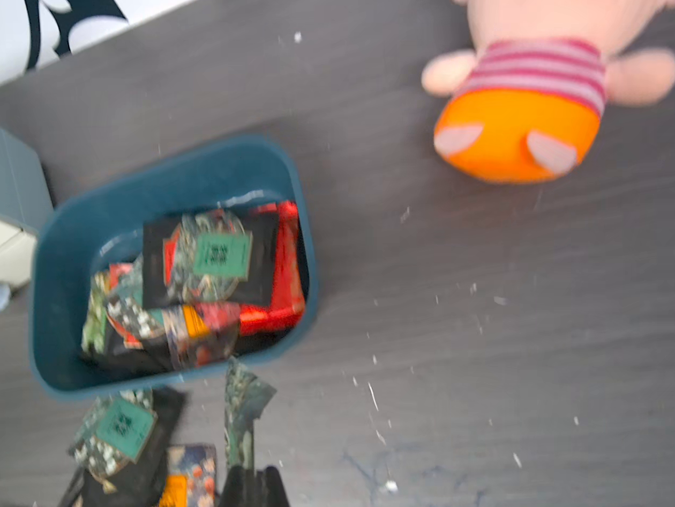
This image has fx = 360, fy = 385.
Can you tell how far the spot at x=622, y=500 is from the camera (mm)?
Approximately 243 millimeters.
how far away is the spot at x=289, y=228 from the camera in this shot
Answer in mm.
Approximately 298 millimeters.
Find the depth of the spot at x=175, y=494. Answer in mm.
Approximately 259 millimeters.
